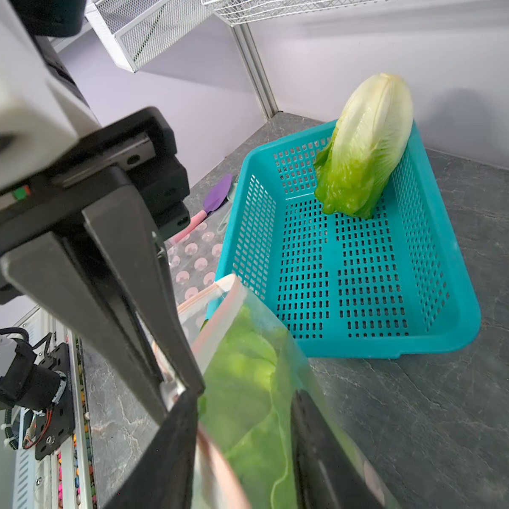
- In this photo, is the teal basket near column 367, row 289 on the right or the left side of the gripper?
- Right.
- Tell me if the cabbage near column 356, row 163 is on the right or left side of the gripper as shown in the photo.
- Right.
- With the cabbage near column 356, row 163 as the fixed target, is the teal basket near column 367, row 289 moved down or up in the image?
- Up.
